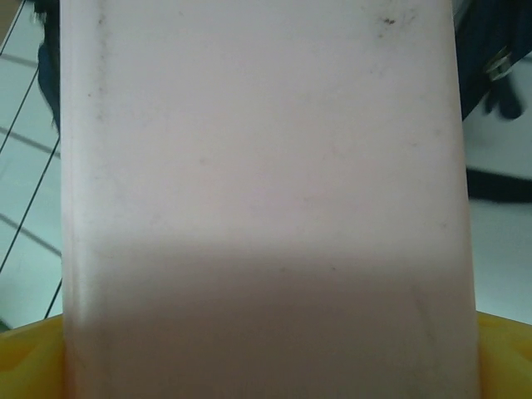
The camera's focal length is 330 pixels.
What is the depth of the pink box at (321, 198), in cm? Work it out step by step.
Actual size ≈ 8.7 cm
Opposite edges: (63, 199), (466, 198)
Size in pixels = √((466 − 63)² + (199 − 198)²) = 403 px
Distance from the camera = focal length × actual size ÷ size in pixels = 330 × 8.7 ÷ 403 = 7.1 cm
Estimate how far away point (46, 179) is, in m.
0.395
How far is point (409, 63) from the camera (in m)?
0.071
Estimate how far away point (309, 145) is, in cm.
7.0
